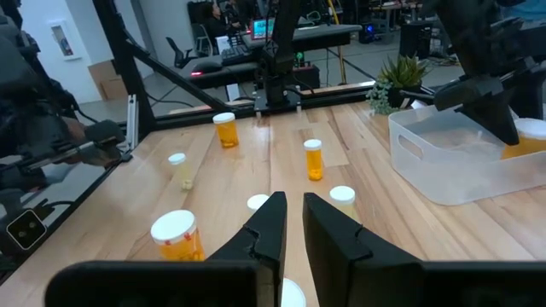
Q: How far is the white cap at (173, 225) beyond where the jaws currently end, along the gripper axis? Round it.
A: 14 cm
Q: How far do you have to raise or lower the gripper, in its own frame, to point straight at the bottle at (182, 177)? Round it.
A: down by 14 cm
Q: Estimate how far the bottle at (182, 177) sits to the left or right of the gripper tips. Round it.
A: left by 16 cm
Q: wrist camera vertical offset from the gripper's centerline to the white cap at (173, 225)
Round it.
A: down by 11 cm
